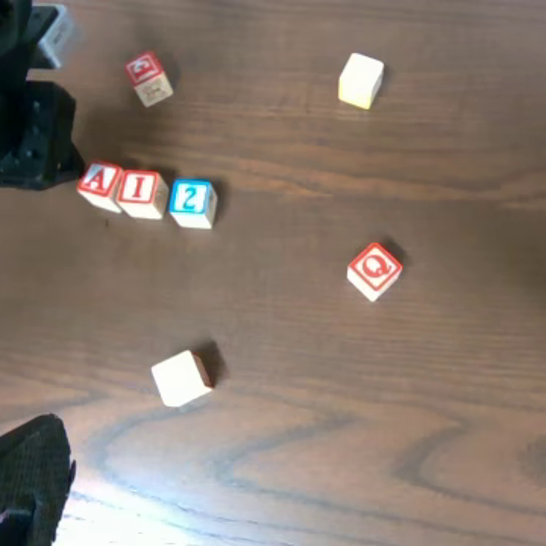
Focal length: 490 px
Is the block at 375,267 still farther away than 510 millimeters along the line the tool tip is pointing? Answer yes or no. No.
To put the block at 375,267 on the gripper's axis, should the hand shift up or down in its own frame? Down.
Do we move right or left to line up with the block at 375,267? Right.
